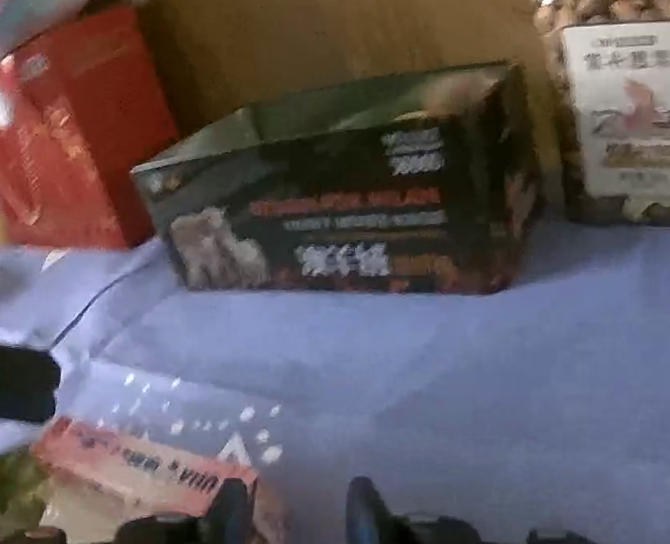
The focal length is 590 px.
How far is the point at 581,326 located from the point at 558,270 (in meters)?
0.046

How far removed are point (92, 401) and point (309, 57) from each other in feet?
1.008

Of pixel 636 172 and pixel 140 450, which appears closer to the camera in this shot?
pixel 140 450

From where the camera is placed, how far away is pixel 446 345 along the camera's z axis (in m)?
0.234

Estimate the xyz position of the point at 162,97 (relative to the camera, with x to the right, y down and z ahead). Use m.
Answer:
(-0.147, -0.155, 0.490)

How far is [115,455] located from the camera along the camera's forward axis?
0.649ft

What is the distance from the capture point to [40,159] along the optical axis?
0.465 metres

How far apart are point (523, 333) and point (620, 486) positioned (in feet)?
0.289

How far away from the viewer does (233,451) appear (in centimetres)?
21.1

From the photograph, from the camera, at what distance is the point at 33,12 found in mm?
397

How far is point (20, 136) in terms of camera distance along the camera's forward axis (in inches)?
18.22

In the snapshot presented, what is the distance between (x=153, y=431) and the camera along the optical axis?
23.7 cm

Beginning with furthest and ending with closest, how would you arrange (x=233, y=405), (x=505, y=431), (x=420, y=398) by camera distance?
(x=233, y=405)
(x=420, y=398)
(x=505, y=431)

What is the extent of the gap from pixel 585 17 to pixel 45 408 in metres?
0.291

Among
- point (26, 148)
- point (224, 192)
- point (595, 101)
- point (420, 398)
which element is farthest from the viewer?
point (26, 148)

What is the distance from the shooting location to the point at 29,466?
236 mm

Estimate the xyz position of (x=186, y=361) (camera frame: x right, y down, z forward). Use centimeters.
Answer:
(-7.2, 4.3, 27.9)

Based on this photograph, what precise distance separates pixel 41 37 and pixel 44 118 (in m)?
0.070

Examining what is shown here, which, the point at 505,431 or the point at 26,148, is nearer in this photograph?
the point at 505,431

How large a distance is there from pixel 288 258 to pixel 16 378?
0.507 feet

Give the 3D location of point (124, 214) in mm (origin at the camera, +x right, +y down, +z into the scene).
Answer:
(-172, -50, 467)

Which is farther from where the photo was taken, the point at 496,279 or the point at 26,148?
the point at 26,148

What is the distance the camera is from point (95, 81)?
1.422 feet
